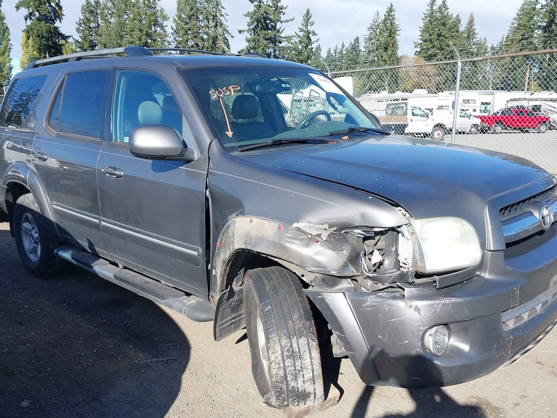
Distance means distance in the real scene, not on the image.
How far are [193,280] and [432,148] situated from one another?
176 cm

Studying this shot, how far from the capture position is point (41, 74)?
4.84m

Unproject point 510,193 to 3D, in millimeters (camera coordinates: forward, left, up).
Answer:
(2561, -1181, 78)

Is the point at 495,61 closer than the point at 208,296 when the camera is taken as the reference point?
No

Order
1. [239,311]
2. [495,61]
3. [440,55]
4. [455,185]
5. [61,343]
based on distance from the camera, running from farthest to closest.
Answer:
1. [440,55]
2. [495,61]
3. [61,343]
4. [239,311]
5. [455,185]

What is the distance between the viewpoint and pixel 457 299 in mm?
2196

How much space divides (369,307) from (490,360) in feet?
2.04

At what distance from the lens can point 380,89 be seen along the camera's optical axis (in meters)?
15.5

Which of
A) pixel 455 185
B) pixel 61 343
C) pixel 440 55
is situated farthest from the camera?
pixel 440 55

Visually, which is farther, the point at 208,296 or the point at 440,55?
the point at 440,55

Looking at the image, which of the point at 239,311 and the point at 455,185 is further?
the point at 239,311

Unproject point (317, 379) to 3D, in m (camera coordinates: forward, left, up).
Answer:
(2.57, -0.20, -0.88)

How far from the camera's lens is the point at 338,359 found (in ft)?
11.2

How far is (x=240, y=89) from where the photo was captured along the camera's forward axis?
345 cm

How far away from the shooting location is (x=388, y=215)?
7.40ft

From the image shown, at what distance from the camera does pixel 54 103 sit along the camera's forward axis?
4.52 metres

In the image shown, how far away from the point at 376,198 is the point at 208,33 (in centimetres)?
6187

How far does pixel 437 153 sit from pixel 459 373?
1.37 meters

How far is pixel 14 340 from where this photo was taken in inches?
149

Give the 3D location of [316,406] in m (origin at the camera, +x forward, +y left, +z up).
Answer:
(2.66, -0.20, -1.06)

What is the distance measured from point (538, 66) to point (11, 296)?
12168 millimetres

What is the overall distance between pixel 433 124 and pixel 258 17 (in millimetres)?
35648

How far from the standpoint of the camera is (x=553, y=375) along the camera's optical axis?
3182 millimetres
